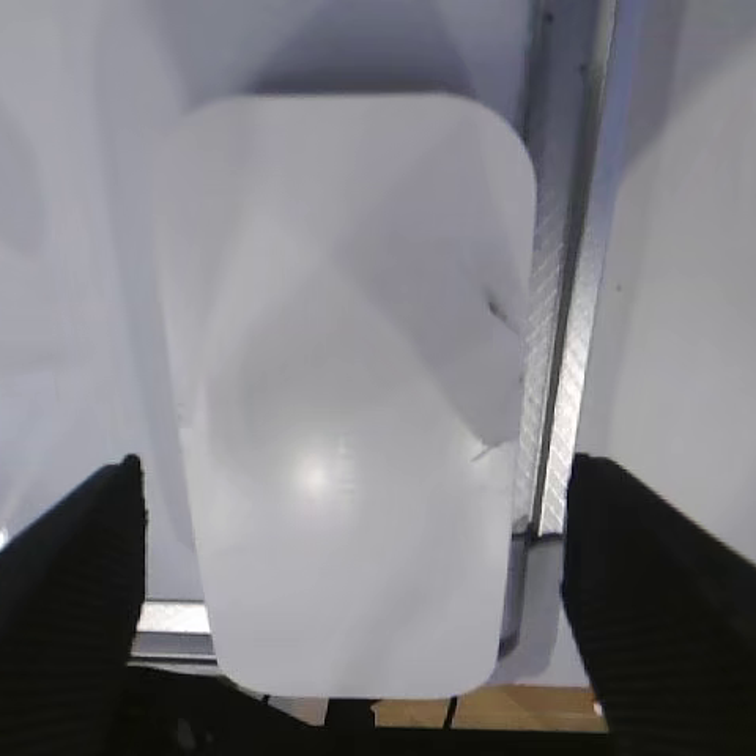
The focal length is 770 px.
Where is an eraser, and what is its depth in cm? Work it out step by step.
Position in the image: (347, 396)
Edge pixels: (178, 395), (520, 395)
Apparent size = 520 - 178 = 342 px
Actual size ≈ 5.9 cm
Depth = focal length × actual size / apparent size = 770 × 5.9 / 342 = 13.3 cm
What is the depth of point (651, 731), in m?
0.087
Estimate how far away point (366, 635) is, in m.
0.164
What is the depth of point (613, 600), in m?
0.098
